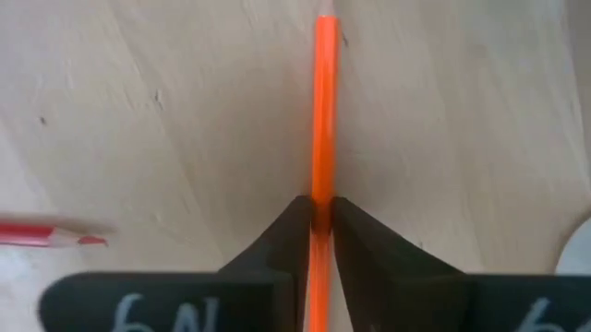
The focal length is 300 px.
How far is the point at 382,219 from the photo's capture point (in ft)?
0.355

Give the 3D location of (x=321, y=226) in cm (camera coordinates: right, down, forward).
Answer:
(1.0, 2.1, 10.4)

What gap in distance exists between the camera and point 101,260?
10.6 centimetres

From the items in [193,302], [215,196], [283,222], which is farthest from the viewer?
[215,196]

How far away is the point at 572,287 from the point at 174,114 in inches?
3.96

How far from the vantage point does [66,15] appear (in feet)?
0.296

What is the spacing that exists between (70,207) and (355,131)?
101mm

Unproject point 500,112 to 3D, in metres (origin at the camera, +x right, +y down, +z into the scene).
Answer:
(0.071, -0.018, 0.102)

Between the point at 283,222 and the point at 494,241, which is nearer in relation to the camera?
the point at 283,222

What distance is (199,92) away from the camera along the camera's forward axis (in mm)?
97

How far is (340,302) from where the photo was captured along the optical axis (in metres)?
0.114

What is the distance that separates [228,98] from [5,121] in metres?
0.073

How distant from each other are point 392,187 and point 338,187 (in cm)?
2.0

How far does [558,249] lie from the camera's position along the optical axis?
11.3cm

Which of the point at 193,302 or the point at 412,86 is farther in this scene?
the point at 412,86

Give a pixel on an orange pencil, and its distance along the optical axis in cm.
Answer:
[324, 110], 9.8 cm

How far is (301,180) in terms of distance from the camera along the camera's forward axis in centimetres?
10.4

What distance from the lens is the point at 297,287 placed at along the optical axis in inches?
2.56
